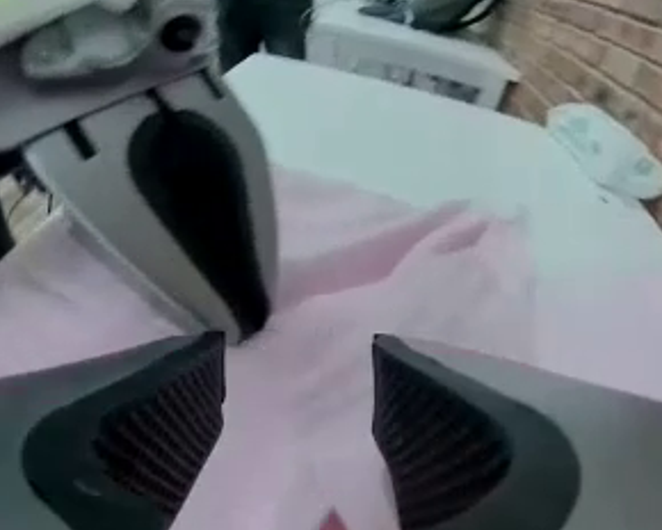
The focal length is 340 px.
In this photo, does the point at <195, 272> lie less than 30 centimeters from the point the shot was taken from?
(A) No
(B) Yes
(B) Yes
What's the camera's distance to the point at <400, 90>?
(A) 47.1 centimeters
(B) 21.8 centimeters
(A) 47.1 centimeters
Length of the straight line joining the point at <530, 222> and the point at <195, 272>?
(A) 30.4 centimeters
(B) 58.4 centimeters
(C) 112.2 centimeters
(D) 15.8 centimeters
(A) 30.4 centimeters
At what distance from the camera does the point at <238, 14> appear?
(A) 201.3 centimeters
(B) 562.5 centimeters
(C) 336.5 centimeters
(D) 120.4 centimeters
(D) 120.4 centimeters
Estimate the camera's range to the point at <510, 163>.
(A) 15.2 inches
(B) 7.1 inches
(A) 15.2 inches
